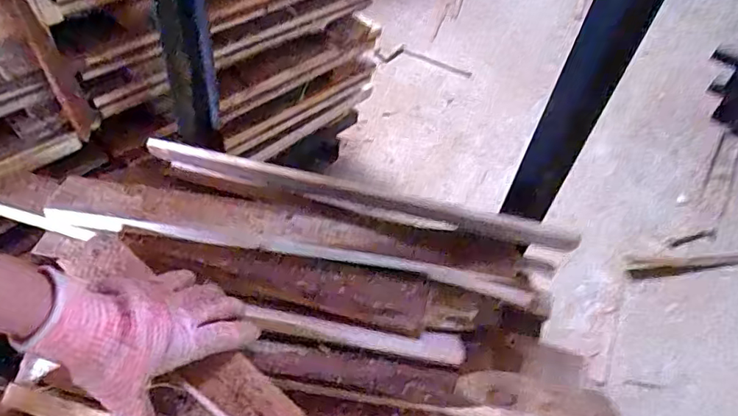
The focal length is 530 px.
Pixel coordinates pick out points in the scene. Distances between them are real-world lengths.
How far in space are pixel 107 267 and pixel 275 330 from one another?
17.3 centimetres

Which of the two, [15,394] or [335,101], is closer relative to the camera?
[15,394]

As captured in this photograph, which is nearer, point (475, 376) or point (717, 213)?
point (475, 376)

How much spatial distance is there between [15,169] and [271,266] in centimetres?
32.4

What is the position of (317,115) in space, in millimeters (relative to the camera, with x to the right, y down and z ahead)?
(-97, -173, 980)

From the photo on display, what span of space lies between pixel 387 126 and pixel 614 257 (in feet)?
1.913

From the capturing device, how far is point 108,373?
390 mm

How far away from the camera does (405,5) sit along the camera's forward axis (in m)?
1.711

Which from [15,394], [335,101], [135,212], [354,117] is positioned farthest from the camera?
[354,117]

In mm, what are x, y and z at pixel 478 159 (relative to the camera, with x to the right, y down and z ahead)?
(255, -114, 1228)

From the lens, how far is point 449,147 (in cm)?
126.5

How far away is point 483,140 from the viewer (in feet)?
4.202

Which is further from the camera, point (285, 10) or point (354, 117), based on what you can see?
point (354, 117)

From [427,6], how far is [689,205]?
0.947m

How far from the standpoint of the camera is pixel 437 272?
22.45 inches

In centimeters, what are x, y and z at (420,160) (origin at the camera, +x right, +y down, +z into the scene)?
(12.1, -11.1, 123.4)

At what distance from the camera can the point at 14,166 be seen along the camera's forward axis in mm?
593

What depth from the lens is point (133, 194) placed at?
566 millimetres

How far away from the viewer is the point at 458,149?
4.144ft

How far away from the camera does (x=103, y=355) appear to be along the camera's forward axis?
15.15 inches

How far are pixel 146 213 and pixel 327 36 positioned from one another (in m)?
0.462

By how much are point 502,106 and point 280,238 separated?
961 mm

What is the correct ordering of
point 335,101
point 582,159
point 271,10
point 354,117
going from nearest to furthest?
point 271,10
point 335,101
point 354,117
point 582,159
